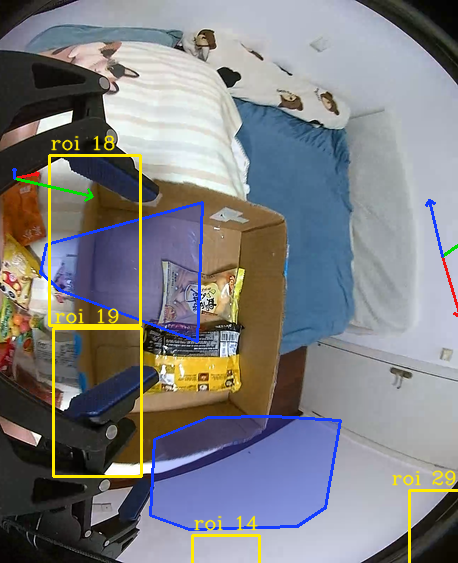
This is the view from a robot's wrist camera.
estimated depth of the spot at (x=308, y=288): 90.9 cm
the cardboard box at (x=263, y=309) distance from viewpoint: 30.0 cm
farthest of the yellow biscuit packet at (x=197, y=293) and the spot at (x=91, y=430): the yellow biscuit packet at (x=197, y=293)
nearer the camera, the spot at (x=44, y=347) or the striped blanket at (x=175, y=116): the spot at (x=44, y=347)
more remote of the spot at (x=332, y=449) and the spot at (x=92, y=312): the spot at (x=332, y=449)
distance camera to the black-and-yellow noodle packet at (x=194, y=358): 27.5 cm
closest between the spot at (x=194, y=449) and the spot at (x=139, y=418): the spot at (x=194, y=449)
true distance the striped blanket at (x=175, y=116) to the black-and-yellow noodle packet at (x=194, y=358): 37.6 cm
